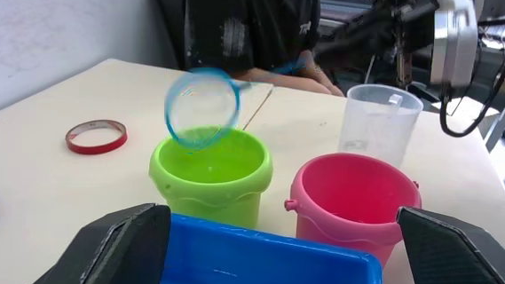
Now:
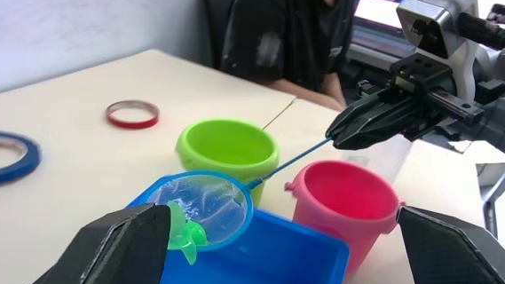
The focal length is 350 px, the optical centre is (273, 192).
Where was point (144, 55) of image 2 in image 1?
[100, 67]
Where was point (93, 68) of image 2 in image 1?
[46, 91]
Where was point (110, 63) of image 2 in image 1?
[64, 82]
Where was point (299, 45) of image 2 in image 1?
[265, 29]
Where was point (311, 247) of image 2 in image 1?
[331, 268]
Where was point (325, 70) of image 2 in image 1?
[297, 50]
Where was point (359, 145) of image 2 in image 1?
moved
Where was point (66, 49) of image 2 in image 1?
[8, 74]
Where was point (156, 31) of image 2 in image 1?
[108, 38]
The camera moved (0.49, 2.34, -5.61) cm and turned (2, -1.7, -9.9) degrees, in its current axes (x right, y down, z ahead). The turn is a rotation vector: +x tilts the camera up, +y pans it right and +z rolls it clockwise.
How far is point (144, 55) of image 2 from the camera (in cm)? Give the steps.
Match in image 1: (100, 67)
Lens distortion: small
Corrected for the turn = (100, 67) rotated by (-2, 1.7, 9.9) degrees = (137, 56)
Shift in x = 137 - 144 = -7 px, too small to triangulate
Depth ≈ 90.0 cm
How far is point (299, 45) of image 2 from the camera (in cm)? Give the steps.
Match in image 1: (265, 29)
Lens distortion: small
Corrected for the turn = (265, 29) rotated by (-2, 1.7, 9.9) degrees = (302, 45)
Shift in x = 302 - 299 = 3 px, too small to triangulate
Depth ≈ 94.8 cm
